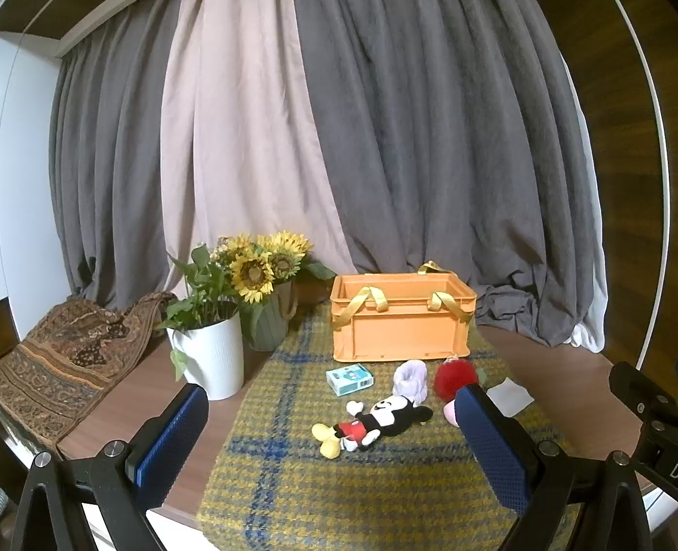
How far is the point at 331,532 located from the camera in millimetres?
234

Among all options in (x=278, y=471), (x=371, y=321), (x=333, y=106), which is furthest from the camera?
(x=333, y=106)

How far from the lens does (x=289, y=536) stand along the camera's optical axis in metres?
0.229

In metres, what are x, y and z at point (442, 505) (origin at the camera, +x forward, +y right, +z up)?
(0.255, 0.123, -0.263)

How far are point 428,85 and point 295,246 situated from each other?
51.6 cm

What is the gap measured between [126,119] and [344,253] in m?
0.799

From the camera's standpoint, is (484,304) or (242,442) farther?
(484,304)

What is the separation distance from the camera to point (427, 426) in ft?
1.306

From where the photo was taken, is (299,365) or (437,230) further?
(437,230)

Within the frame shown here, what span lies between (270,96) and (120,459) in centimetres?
78.7

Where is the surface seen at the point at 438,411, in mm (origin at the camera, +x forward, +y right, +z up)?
(428, 163, -216)

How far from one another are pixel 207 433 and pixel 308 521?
0.750 feet

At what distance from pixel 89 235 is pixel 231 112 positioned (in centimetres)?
67.4

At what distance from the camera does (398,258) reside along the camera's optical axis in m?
0.757

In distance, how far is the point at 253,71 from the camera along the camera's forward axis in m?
0.644

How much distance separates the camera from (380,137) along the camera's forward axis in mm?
671

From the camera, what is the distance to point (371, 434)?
0.330 m

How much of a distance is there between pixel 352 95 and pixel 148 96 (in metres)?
0.622

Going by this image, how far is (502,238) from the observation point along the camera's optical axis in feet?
2.231

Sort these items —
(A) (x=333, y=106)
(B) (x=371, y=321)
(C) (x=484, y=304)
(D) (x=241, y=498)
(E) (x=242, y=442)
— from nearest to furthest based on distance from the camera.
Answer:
(D) (x=241, y=498), (E) (x=242, y=442), (B) (x=371, y=321), (A) (x=333, y=106), (C) (x=484, y=304)

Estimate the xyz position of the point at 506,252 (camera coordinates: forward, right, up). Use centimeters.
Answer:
(70.1, 44.1, 6.7)

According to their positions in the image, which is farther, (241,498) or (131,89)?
(131,89)

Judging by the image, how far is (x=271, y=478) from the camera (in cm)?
31.1
